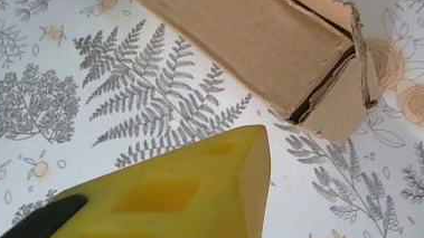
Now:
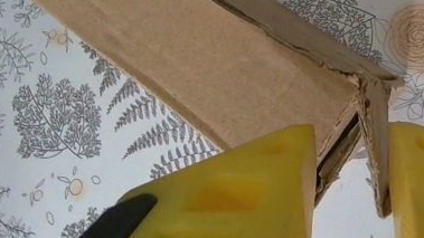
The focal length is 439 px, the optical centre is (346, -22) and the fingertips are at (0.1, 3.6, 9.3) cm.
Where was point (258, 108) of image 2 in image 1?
[268, 52]
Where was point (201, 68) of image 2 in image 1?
[228, 24]
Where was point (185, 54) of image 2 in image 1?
[216, 14]
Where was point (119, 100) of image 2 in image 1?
[99, 93]
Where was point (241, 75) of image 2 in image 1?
[257, 28]
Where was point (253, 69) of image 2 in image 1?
[266, 24]
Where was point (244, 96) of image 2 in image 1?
[258, 43]
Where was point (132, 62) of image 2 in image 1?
[176, 19]
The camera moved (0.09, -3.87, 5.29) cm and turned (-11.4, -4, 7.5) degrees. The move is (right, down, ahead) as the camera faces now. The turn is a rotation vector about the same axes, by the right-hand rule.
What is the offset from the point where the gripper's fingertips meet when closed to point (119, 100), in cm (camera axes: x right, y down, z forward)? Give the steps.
In image 1: (99, 93)
Lens distortion: small
With the camera's turn undone = (99, 93) rotated by (11.4, 4, -7.5) degrees = (156, 28)
Parallax in y = 28 - 100 = -72 px
Pixels from centre = 28 - (-22) = 50 px
Depth = (focal length * move down - pixels from centre * move ahead) / parallax = (439 * (-3.87) - 50 * 5.29) / (-72) = (-1698.93 - 264.5) / (-72) = -1963.43 / (-72) = 27.3 cm
Right of the camera ~ -14.4 cm
Down from the camera ~ 7.6 cm
Offset = (right, down, depth) - fingertips = (-14.4, 7.6, 27.3) - (0.1, 3.6, 9.3) = (-14.5, 4.0, 18.0) cm
Between the fingers? no
